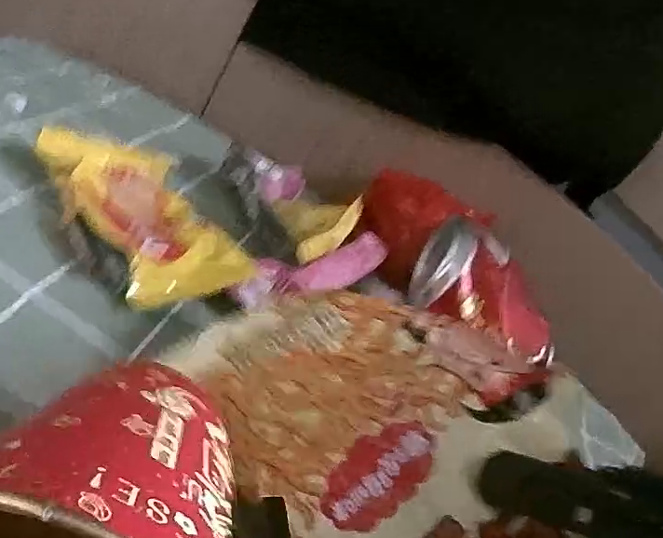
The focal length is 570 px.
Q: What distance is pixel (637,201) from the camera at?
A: 15 in
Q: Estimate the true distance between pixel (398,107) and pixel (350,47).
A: 2 in
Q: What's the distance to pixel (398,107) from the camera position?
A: 16 in
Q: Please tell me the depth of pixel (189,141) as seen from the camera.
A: 15 in
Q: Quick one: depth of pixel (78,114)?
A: 13 in
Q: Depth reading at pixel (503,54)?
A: 14 in
